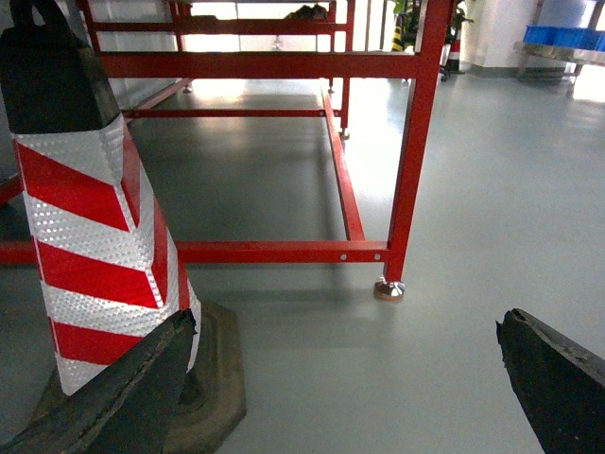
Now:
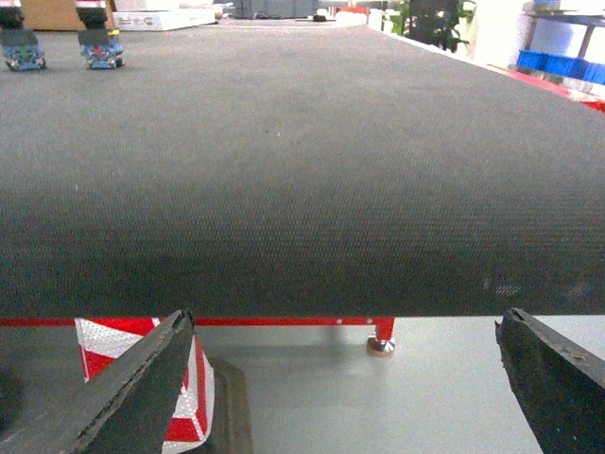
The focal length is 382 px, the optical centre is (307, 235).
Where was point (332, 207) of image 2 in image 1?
out of view
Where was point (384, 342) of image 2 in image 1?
[392, 285]
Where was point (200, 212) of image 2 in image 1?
out of view
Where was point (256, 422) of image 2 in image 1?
[249, 361]
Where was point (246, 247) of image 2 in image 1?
out of view
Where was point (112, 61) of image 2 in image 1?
out of view
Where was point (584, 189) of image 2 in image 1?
out of view
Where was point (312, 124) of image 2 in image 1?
out of view
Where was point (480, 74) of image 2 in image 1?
out of view
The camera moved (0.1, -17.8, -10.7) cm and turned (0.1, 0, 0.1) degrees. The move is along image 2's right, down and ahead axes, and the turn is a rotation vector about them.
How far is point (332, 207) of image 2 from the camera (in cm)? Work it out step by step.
Match in image 1: out of view, so can't triangulate
Depth by eye ≈ 17.4 cm
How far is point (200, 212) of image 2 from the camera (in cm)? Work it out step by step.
Match in image 1: out of view, so can't triangulate
Depth by eye ≈ 16.7 cm
